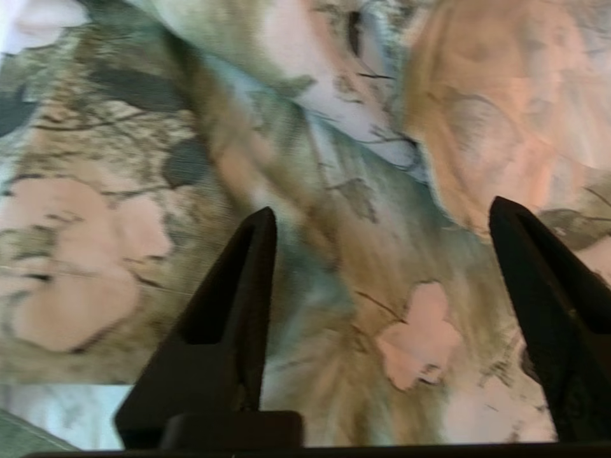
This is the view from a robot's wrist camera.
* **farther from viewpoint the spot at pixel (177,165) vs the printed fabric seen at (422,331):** The printed fabric seen at (422,331).
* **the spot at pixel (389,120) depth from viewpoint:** 15cm.
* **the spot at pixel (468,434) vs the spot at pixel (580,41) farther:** The spot at pixel (580,41).
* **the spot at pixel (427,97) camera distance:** 19cm.
